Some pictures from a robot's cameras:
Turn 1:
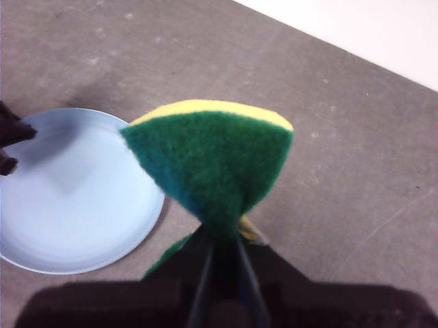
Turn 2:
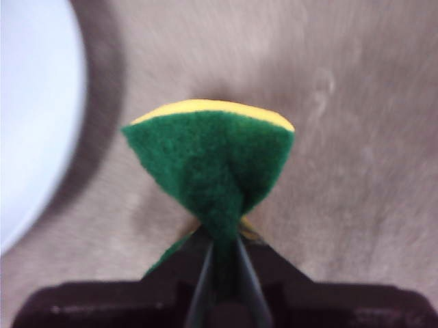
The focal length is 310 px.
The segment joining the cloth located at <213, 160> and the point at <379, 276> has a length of 105 millimetres.
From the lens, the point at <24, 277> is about 158 millimetres away.
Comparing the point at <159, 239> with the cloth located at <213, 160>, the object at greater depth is the point at <159, 239>.
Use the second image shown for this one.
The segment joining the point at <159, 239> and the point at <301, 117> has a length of 96 millimetres.
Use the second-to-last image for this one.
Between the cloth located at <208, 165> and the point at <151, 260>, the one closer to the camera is the cloth located at <208, 165>.
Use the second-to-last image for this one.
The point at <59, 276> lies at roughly 331 millimetres from the camera.
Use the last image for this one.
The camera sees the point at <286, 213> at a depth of 157 millimetres.
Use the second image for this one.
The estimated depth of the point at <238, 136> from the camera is 125 millimetres.
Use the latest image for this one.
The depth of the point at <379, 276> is 154 millimetres.
